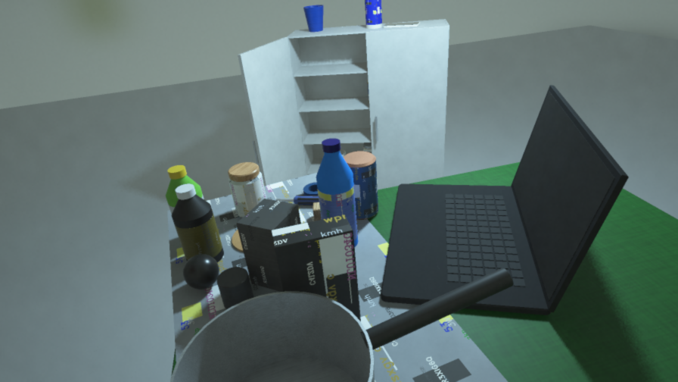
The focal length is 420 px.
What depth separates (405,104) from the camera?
1862 mm

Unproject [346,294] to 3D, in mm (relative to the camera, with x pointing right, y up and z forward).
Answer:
(9, -136, 551)

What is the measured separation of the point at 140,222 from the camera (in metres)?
2.175

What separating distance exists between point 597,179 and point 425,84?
1.369 m

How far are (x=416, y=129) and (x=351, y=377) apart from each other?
1523 millimetres

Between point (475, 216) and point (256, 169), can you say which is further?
point (256, 169)

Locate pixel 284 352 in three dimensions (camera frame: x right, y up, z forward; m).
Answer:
(-0.071, -0.209, 0.544)

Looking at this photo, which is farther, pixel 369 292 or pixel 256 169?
pixel 256 169

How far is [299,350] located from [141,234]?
5.867ft

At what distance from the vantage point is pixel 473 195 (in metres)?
0.850

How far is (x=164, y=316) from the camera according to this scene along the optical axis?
156.7cm

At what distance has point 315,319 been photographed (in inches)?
20.09

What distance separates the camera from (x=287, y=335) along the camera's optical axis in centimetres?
53.1

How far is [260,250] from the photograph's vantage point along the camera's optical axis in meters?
0.640

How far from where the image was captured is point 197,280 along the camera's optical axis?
66.0 cm

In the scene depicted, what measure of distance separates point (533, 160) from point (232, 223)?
0.592m

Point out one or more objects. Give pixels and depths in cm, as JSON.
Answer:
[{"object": "cylinder", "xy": [234, 286], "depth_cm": 61.6}, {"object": "screwdriver", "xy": [301, 200], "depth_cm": 88.6}, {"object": "ball", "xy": [200, 271], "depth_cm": 66.0}, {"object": "bottle", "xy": [196, 224], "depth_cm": 69.7}]

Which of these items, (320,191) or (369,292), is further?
(320,191)
